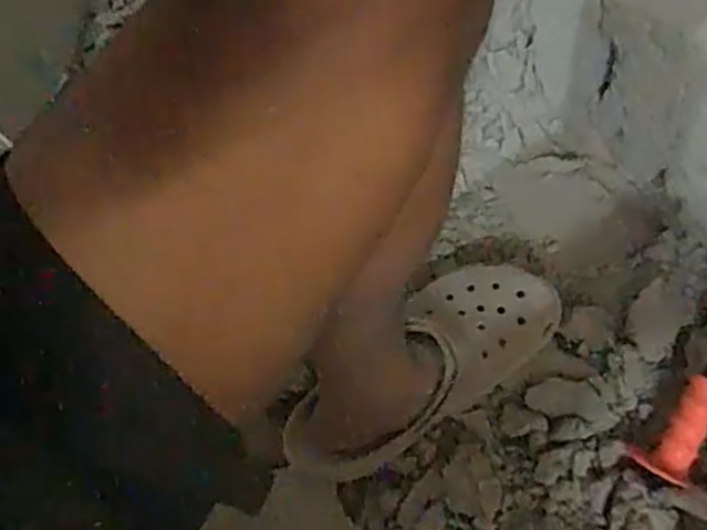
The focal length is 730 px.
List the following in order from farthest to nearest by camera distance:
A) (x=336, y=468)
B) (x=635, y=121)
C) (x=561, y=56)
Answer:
(x=561, y=56), (x=635, y=121), (x=336, y=468)

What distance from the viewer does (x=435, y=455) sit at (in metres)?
0.667

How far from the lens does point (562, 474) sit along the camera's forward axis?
2.095 feet

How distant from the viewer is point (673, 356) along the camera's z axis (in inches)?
27.32

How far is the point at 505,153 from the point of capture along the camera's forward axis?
2.715 ft

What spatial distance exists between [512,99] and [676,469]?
461 millimetres

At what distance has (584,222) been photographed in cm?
77.0

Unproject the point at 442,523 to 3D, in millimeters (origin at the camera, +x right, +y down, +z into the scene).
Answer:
(78, 225, 635)

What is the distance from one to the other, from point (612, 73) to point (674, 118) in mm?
75

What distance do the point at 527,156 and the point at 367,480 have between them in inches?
15.83

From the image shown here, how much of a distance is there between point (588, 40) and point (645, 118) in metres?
0.096

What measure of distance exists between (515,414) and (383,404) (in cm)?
12.7

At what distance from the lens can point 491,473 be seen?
651mm

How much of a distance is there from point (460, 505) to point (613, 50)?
0.442m

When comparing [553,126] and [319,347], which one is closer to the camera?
[319,347]

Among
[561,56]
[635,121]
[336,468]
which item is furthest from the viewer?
[561,56]

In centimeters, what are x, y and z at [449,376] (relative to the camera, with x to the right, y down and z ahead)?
(8.6, 9.9, 64.4)

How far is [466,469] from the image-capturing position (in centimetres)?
65.5

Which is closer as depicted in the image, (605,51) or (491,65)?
(605,51)

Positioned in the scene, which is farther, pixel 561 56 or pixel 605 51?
pixel 561 56

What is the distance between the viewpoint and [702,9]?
57.8cm

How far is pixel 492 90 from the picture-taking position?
2.857 feet

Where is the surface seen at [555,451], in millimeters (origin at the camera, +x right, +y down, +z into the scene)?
(182, 168, 648)
